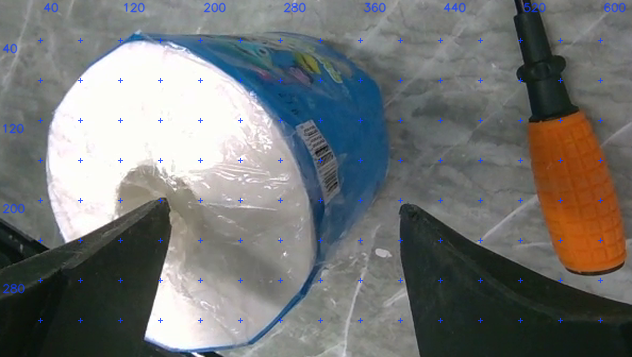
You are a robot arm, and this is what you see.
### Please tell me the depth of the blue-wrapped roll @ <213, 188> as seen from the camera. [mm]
139

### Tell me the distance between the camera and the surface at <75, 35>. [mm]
272

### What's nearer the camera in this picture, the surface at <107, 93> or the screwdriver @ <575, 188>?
surface at <107, 93>

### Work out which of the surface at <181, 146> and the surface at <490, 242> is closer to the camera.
surface at <181, 146>

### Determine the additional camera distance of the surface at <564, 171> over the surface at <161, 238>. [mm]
38

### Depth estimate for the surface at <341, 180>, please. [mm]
149

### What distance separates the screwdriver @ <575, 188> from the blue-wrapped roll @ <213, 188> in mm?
134

